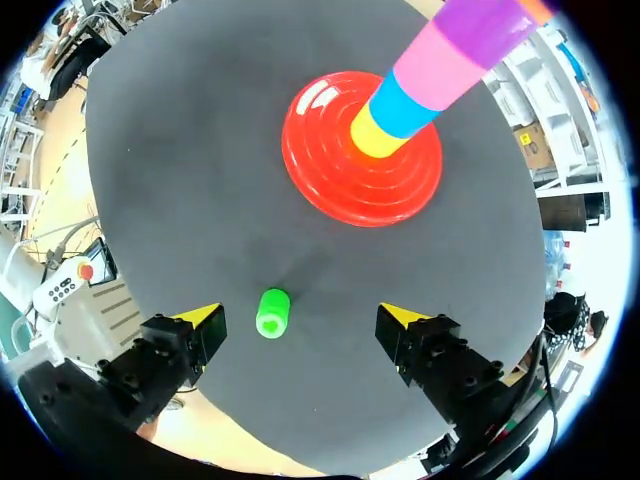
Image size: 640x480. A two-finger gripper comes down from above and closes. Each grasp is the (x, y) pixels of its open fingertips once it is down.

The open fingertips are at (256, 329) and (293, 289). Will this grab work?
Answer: Yes

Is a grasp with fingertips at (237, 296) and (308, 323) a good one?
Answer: Yes

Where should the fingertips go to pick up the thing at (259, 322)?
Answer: [[247, 300], [300, 315]]

